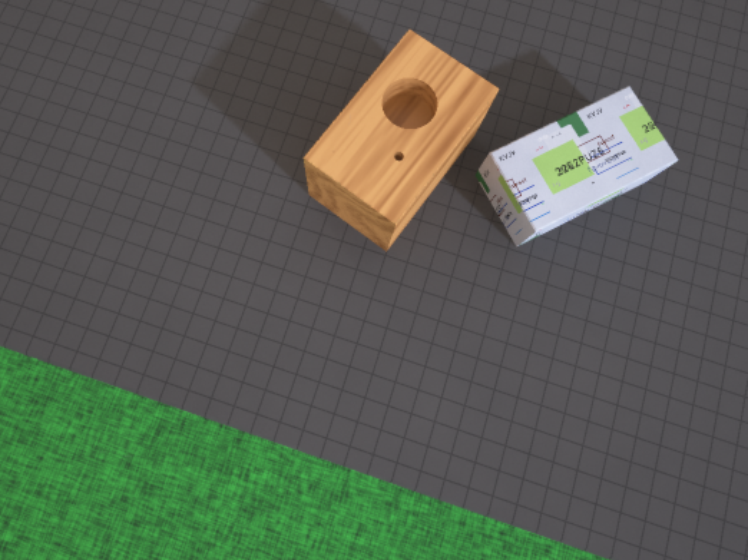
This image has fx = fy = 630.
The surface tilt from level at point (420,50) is 0 deg.
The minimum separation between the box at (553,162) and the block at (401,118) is 0.5 inches.
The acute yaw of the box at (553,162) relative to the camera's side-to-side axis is 27 deg.
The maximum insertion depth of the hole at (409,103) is 0.7 inches.
